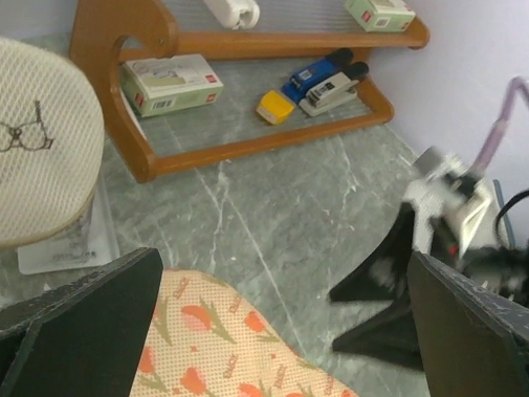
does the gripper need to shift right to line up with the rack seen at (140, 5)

no

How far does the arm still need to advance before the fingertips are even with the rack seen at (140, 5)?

0.312 meters

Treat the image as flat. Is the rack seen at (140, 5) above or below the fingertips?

above

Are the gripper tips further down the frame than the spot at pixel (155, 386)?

no

